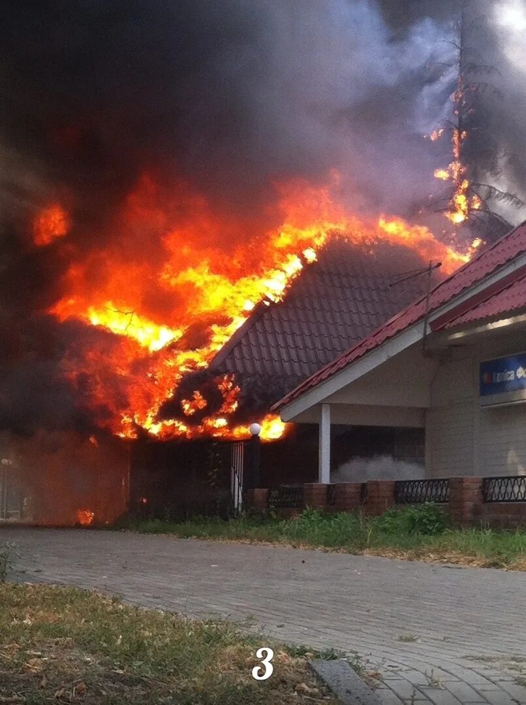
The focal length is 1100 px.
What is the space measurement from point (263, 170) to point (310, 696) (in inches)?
719

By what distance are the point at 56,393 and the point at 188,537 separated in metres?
4.89

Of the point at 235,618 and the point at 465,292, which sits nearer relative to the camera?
the point at 235,618

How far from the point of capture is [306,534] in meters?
16.2

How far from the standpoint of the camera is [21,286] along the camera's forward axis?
21.1 metres

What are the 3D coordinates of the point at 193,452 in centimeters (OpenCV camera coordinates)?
(-147, 212, 2330)

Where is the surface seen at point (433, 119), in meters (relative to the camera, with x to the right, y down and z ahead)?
(4.86, -6.66, 31.47)

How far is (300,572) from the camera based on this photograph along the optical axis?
11.2m

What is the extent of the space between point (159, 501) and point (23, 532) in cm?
449

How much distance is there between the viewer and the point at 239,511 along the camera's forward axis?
2116cm

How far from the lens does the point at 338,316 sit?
81.8ft

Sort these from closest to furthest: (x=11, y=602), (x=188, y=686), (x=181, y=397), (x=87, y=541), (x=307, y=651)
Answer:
(x=188, y=686) → (x=307, y=651) → (x=11, y=602) → (x=87, y=541) → (x=181, y=397)

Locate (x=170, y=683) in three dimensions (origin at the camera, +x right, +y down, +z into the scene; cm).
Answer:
(-42, 149, 495)

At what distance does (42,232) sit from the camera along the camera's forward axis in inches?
821

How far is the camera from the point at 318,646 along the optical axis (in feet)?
20.6

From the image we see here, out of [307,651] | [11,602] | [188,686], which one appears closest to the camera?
[188,686]

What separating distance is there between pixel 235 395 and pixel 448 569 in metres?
11.4

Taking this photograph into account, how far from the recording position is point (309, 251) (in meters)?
24.3

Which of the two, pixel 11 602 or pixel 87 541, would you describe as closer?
pixel 11 602

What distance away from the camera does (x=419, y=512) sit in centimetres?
1548

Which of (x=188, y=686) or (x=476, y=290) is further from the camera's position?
(x=476, y=290)

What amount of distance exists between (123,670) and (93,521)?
803 inches

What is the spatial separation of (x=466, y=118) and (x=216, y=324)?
1368 centimetres
